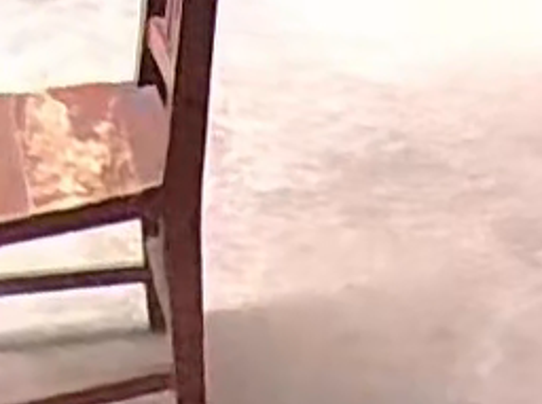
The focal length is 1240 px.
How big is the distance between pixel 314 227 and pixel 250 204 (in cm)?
10.8

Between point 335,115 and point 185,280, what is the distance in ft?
2.045

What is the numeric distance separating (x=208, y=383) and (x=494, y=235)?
1.450ft

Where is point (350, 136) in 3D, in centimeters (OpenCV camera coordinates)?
(11.1, -9.2, 173.4)

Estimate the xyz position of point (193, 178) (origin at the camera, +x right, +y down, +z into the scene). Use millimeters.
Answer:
(-70, -21, 1132)

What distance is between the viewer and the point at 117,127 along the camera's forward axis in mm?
1196

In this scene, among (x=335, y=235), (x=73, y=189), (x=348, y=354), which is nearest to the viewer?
(x=73, y=189)

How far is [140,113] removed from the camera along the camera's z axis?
1.232m

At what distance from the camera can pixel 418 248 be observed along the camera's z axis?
1.512 meters

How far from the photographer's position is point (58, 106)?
1257 mm

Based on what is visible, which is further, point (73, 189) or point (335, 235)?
point (335, 235)

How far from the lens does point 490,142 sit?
1.673 m

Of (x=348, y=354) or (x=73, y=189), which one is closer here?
(x=73, y=189)

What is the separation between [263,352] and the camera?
4.312 ft

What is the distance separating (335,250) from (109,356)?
30.3 cm

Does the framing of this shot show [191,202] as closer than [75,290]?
Yes

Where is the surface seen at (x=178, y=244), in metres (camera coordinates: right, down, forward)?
(-0.085, 0.039, 1.168)

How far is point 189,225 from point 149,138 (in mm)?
96

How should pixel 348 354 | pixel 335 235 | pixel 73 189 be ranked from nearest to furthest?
pixel 73 189, pixel 348 354, pixel 335 235

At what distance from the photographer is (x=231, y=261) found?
4.932 feet

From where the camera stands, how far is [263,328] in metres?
1.349

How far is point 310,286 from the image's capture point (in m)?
1.449

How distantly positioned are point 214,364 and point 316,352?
0.394ft
